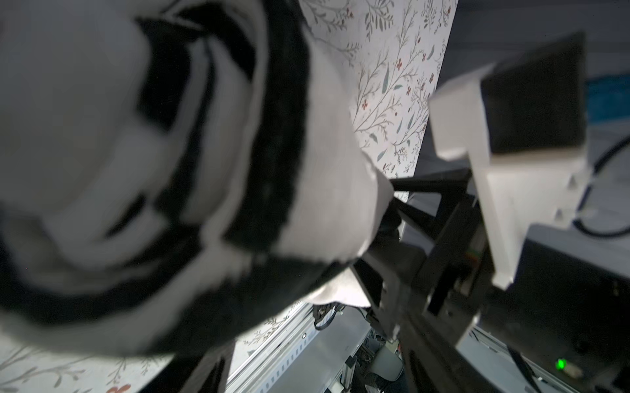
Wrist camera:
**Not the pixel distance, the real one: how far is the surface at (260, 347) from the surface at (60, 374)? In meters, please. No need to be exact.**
~0.21 m

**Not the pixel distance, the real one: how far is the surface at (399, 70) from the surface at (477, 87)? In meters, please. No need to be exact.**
~0.27 m

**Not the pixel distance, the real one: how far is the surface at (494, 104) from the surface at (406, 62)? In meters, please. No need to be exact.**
~0.29 m

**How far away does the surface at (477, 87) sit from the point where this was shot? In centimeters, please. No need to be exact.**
~8 cm

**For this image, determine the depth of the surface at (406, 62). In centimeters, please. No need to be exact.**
~32 cm

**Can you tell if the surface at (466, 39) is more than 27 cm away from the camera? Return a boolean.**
true

